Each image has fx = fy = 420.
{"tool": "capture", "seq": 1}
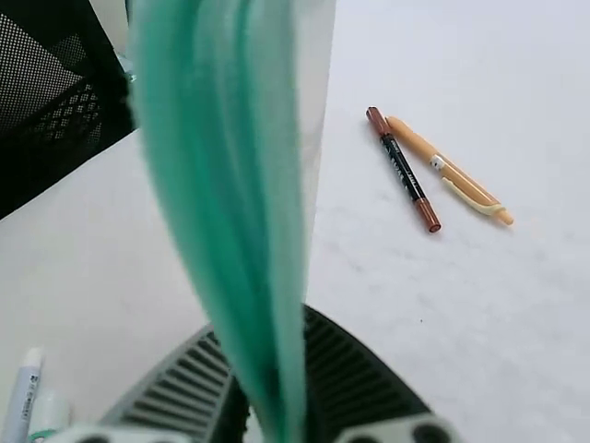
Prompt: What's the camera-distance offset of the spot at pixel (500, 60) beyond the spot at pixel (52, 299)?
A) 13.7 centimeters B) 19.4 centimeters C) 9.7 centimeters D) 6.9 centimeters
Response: C

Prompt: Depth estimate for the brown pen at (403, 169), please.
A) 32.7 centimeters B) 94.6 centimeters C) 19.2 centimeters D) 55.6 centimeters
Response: A

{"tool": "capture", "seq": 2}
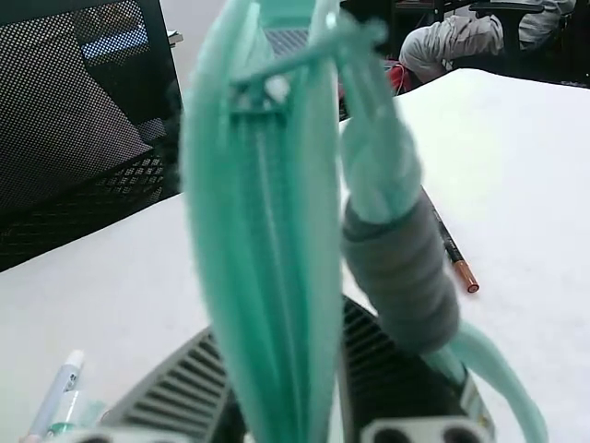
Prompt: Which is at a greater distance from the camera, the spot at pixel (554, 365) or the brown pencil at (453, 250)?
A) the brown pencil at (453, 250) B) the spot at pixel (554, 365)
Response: A

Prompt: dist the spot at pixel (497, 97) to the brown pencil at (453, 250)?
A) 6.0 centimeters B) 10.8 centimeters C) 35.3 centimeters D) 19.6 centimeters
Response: C

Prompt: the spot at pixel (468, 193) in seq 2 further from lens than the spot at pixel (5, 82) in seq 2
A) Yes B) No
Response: B

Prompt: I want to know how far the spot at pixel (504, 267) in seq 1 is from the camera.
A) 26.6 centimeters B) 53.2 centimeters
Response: A

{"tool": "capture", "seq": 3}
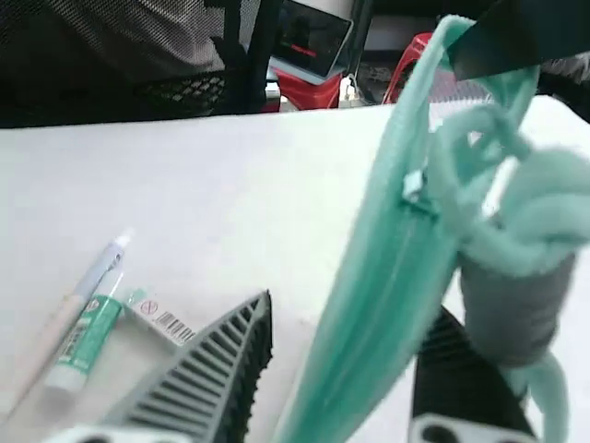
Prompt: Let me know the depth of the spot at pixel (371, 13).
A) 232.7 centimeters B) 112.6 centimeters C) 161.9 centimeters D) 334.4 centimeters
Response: A

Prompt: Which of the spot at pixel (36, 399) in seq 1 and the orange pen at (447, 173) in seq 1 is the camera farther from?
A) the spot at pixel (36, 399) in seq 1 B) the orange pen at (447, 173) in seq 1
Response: B

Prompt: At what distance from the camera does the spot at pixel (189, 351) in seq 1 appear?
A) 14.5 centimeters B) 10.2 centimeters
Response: B

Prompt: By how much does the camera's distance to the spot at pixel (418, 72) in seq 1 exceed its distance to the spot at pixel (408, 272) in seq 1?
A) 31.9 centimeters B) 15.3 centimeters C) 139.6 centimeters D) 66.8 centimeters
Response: B

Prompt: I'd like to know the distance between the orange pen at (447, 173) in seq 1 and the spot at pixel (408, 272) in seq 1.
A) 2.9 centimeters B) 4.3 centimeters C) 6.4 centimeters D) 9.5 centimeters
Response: D

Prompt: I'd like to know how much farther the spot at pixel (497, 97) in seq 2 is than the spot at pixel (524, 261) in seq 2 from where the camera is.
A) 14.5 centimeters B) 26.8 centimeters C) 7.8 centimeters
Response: B

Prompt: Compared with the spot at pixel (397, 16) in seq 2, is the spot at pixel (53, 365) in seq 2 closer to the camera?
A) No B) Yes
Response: B

